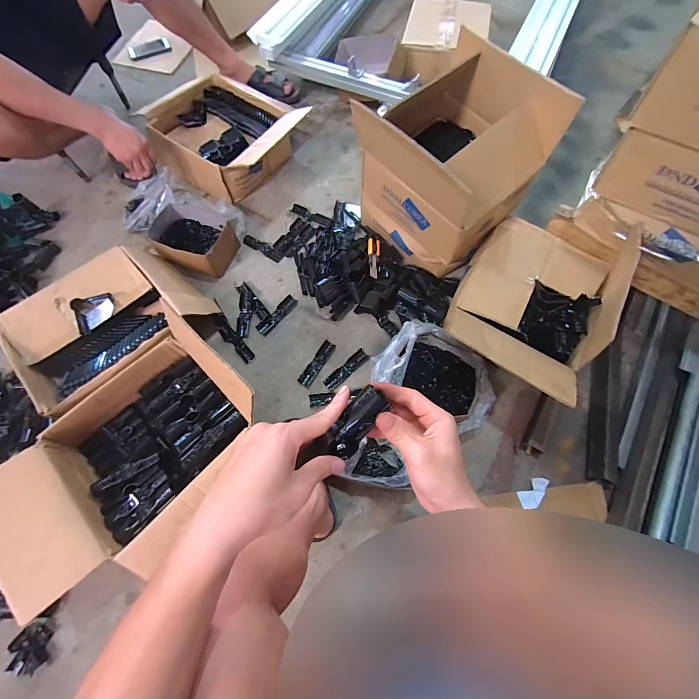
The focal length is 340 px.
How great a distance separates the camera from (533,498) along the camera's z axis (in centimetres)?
72.3

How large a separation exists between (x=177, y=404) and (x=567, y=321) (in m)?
0.877

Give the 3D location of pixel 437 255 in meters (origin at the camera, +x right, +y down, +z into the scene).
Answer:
(0.211, -0.226, 0.817)

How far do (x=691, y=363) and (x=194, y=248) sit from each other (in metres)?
1.279

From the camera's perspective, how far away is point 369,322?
900 mm

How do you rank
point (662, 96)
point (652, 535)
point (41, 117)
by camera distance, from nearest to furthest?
point (662, 96), point (652, 535), point (41, 117)

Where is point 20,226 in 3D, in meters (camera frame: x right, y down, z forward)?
(-0.968, -0.361, 1.005)

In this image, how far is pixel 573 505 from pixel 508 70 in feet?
3.013

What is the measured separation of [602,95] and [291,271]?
4.068ft

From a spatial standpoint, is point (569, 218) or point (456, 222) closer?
point (456, 222)

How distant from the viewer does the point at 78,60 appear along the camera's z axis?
40.16 inches

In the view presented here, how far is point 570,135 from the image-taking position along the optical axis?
1117mm

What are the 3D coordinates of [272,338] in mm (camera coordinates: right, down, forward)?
(-200, -30, 888)

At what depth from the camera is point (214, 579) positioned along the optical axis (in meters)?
0.251

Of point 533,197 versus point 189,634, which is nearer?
point 189,634

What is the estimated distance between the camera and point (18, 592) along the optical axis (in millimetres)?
539

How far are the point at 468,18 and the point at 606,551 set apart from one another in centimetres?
163.4

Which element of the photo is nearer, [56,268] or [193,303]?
[193,303]

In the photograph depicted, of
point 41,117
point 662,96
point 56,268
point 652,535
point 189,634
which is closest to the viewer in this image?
point 189,634

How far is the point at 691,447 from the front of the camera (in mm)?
710

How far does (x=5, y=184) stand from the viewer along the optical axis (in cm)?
109.4

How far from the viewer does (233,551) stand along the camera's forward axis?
0.259 m

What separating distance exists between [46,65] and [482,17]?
4.487ft
